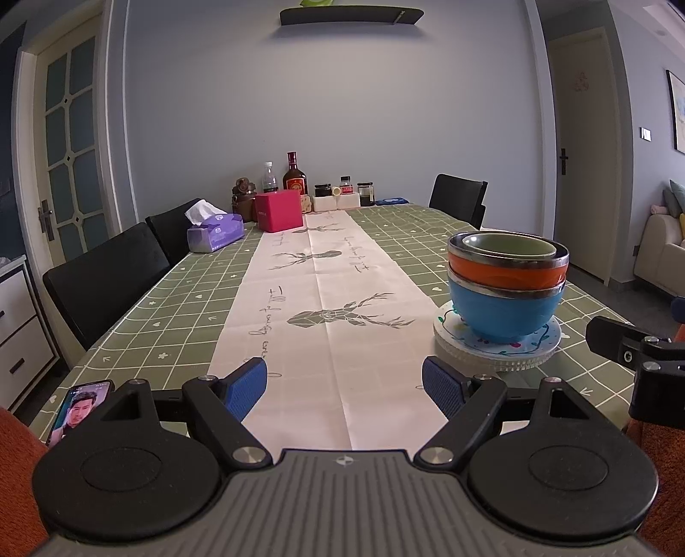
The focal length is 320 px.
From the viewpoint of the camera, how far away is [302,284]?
0.56 m

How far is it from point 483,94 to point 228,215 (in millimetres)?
1303

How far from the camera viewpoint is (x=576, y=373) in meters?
0.26

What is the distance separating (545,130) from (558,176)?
1.55m

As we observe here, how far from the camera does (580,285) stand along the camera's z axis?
2060mm

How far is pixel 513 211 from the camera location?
148.3 cm

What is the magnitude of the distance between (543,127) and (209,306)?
1.76m

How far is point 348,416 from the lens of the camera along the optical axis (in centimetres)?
26.1

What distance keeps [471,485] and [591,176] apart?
3.05 m

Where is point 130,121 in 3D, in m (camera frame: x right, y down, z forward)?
(-0.986, -0.766, 1.094)

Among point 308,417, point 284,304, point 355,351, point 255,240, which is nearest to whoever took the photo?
point 308,417

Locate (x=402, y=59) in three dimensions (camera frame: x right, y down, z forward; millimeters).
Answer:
(266, -1013, 1154)

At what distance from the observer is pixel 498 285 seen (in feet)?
0.84

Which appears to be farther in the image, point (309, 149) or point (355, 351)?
point (309, 149)

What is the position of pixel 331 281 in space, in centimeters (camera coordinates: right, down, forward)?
(-2.1, -0.8, 55.6)

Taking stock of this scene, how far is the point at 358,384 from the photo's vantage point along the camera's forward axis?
301 mm

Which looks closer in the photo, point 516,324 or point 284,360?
point 516,324

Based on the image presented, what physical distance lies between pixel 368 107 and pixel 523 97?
0.85m

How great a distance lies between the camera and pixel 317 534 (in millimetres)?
40

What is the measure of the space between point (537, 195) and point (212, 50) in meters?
1.78

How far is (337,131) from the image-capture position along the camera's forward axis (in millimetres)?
1253

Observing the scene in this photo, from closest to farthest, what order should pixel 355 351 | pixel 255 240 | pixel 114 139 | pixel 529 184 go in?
1. pixel 355 351
2. pixel 255 240
3. pixel 114 139
4. pixel 529 184
